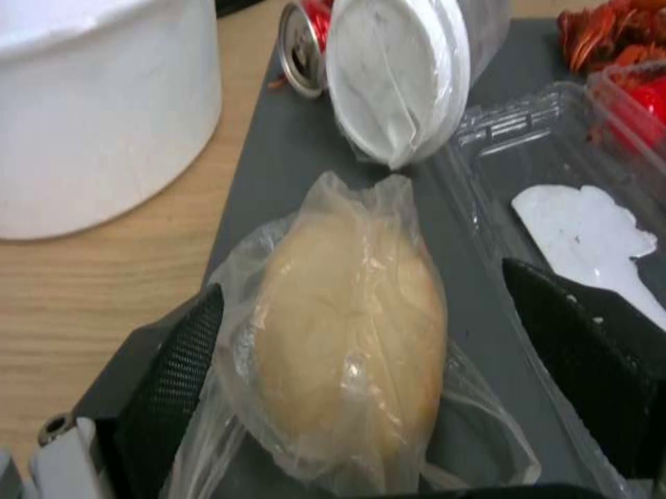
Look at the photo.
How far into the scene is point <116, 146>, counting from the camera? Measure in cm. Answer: Relative to the camera, point <116, 146> sits at a depth of 17.9 centimetres.
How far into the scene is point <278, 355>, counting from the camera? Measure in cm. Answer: Relative to the camera, point <278, 355> sits at a depth of 11.8 centimetres.
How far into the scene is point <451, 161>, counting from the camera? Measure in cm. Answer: Relative to the camera, point <451, 161> sits at a depth of 22.5 centimetres.
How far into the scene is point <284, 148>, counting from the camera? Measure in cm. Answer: Relative to the camera, point <284, 148> sits at a depth of 25.4 centimetres.
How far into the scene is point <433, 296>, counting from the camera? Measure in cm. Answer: Relative to the camera, point <433, 296> sits at a depth of 13.0 centimetres.
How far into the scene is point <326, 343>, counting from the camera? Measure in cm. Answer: Relative to the camera, point <326, 343> sits at a depth of 11.2 centimetres.
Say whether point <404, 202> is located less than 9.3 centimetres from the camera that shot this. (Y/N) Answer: N
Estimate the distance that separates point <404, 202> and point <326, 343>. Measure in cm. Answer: distance from point <404, 202> to point <326, 343> is roughly 6.3 centimetres
